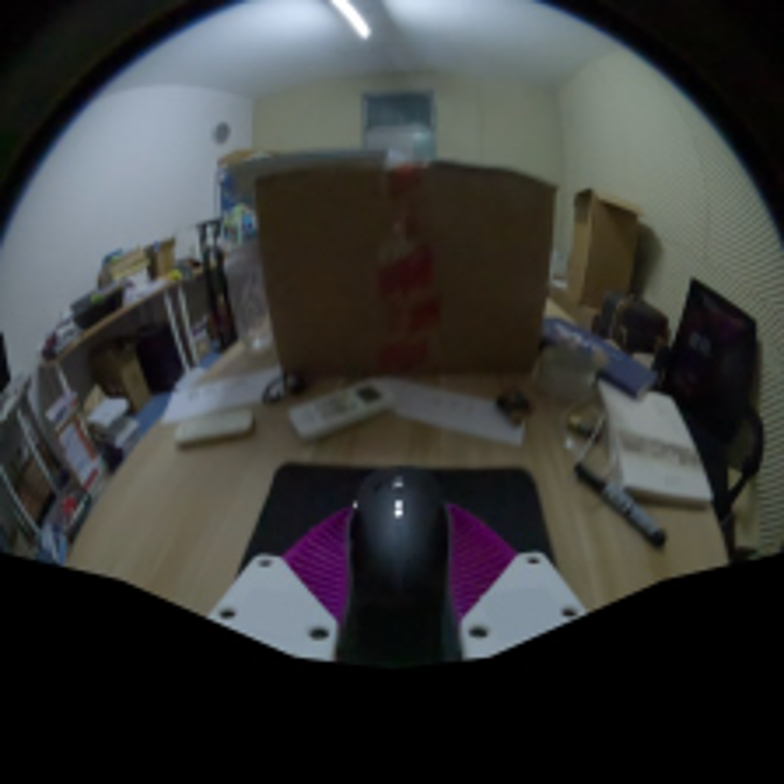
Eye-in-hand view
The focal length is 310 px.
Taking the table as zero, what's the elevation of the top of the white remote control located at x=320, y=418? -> about 0.7 inches
